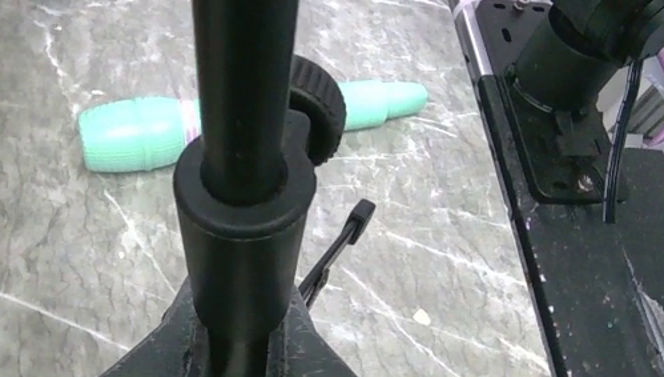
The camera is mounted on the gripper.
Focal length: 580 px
From the camera's viewpoint, the farther of the spot at pixel <508, 367> and the spot at pixel <353, 123> is the spot at pixel <353, 123>.
The z-distance from the camera to the spot at pixel <41, 364> is 28.5 cm.
The z-distance from the camera to the spot at pixel <68, 68> is 39.9 cm.
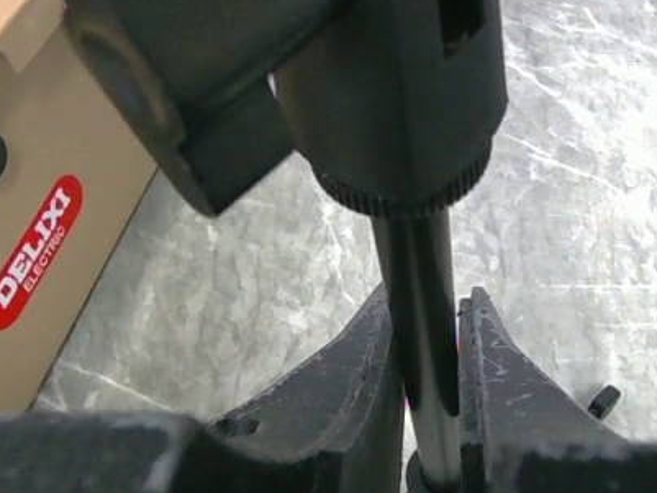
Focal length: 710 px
From the camera's viewpoint, the farther of the spot at pixel <379, 200> and the spot at pixel <143, 274> is the spot at pixel <143, 274>.
The z-distance from the camera to the spot at pixel <138, 148> is 42.1 cm.
The z-distance from the camera to the spot at pixel <480, 28> is 7.2 cm.
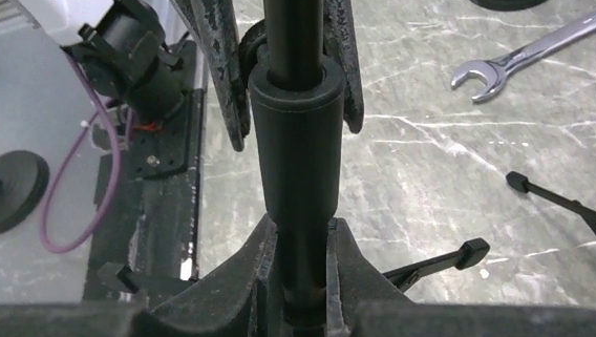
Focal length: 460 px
From the camera's viewpoint, the farther of the spot at pixel <423, 189> and the spot at pixel <338, 3> is the spot at pixel <423, 189>.
The z-distance from the camera to the spot at pixel <534, 292> is 34.1 cm.
The z-distance from the camera to the spot at pixel <473, 110> is 43.6 cm.
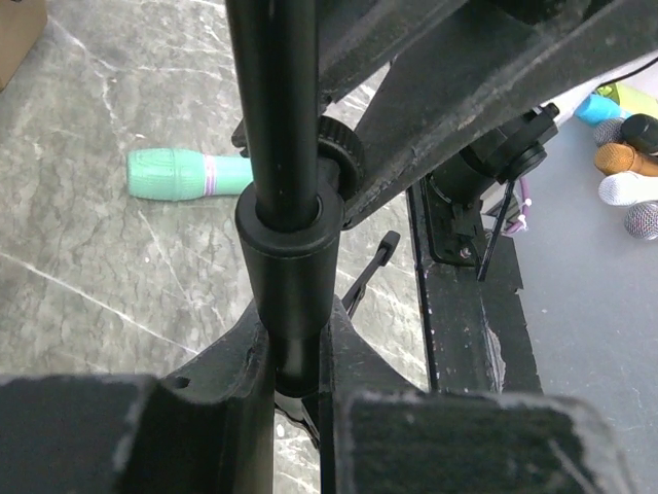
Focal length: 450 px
From the camera's viewpoint, the farther of the spot at pixel <256, 259> and the spot at pixel <5, 219> is the spot at pixel <5, 219>.
The z-distance from the camera to the spot at pixel <124, 190> is 38.2 cm.
The z-distance from the camera to the spot at pixel <125, 93> is 43.0 cm.
